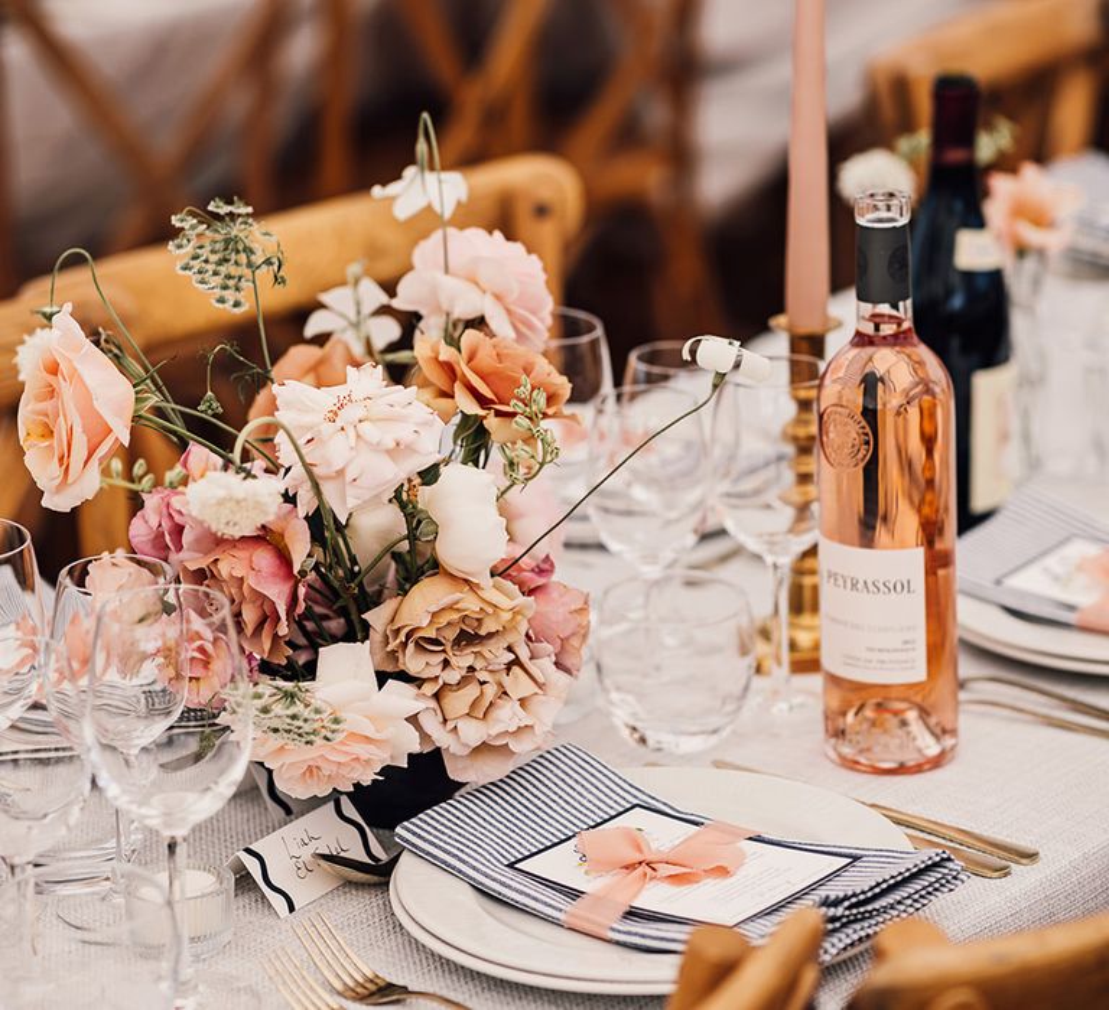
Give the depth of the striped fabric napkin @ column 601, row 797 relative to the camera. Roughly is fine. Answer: Around 5ft.
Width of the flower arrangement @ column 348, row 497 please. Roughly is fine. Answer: 1ft, roughly.
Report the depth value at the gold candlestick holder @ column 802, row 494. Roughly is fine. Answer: The gold candlestick holder @ column 802, row 494 sits about 6ft away.
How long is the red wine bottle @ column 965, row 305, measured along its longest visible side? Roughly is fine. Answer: Maybe 1ft.
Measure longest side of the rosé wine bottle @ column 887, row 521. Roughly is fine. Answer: About 1ft, I think.
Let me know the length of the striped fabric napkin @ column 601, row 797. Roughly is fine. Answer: About 1ft.
